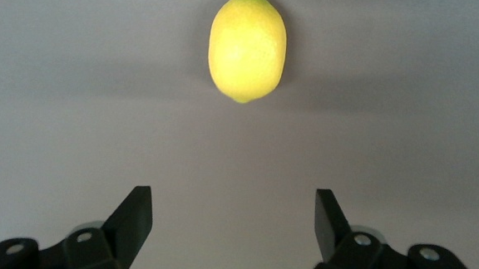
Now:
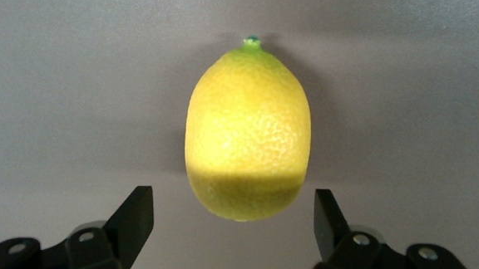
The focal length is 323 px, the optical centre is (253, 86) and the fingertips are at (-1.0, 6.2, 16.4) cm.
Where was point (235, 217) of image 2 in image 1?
[239, 97]
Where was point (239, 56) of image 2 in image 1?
out of view
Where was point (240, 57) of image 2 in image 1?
out of view
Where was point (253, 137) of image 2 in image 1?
[251, 42]
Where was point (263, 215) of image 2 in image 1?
[256, 94]
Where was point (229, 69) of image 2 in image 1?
[237, 3]
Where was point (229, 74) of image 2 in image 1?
[237, 6]
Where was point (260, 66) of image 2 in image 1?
[256, 2]
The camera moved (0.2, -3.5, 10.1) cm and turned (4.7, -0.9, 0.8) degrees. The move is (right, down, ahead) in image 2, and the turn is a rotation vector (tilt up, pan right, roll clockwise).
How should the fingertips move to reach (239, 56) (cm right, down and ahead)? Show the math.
In image 1: out of view, so can't triangulate
Estimated depth ≈ 15.5 cm
Right of the camera = (x − centre x) × depth / focal length = (239 − 253) × 15.5 / 323 = -0.7 cm
Down from the camera = (y − centre y) × depth / focal length = (56 − 86) × 15.5 / 323 = -1.4 cm
From the fingertips = (right, down, depth) − fingertips = (-0.7, -1.4, 15.5) − (-1.0, 6.2, 16.4) = (0.3, -7.6, -0.9) cm
Between the fingers? no
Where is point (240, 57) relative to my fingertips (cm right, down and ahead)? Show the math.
In image 1: out of view, so can't triangulate
Estimated depth ≈ 15.4 cm
Right of the camera = (x − centre x) × depth / focal length = (240 − 253) × 15.4 / 323 = -0.6 cm
Down from the camera = (y − centre y) × depth / focal length = (57 − 86) × 15.4 / 323 = -1.4 cm
From the fingertips = (right, down, depth) − fingertips = (-0.6, -1.4, 15.4) − (-1.0, 6.2, 16.4) = (0.4, -7.6, -1.0) cm
Between the fingers? no
